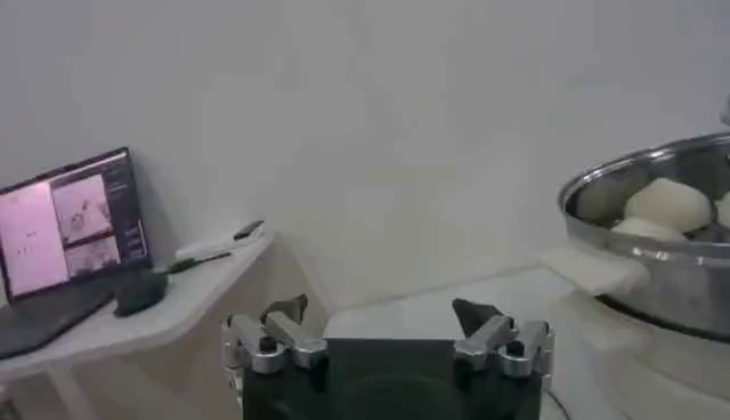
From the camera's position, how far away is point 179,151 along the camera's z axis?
75.0 centimetres

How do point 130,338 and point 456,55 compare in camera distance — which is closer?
point 130,338

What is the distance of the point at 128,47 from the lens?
2.314 ft

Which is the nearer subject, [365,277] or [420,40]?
[420,40]

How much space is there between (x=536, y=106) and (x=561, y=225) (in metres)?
0.219

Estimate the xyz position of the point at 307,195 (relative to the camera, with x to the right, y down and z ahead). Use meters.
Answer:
(-0.108, -0.029, 0.738)

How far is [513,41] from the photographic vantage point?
60.0 centimetres

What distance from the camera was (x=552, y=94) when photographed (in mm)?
615

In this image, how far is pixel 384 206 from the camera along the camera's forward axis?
0.720 meters

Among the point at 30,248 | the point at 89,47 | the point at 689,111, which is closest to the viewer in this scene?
the point at 689,111

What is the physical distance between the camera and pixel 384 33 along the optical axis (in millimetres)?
629

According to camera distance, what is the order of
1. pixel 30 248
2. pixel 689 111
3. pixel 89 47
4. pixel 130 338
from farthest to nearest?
pixel 30 248
pixel 89 47
pixel 689 111
pixel 130 338

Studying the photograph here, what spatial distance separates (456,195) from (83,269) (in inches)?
30.40

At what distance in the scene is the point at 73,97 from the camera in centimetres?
75.2

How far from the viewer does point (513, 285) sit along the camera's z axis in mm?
671

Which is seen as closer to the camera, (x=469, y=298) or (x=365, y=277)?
(x=469, y=298)

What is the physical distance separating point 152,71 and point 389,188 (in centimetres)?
50.4

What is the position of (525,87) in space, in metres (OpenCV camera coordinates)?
(0.269, -0.203, 0.619)

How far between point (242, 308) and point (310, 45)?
0.566 meters

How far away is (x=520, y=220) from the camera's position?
2.255 ft

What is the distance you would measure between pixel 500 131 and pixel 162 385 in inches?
38.13

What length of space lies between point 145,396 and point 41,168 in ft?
1.955

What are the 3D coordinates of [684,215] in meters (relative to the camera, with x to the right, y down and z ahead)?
(0.333, 0.005, 0.386)
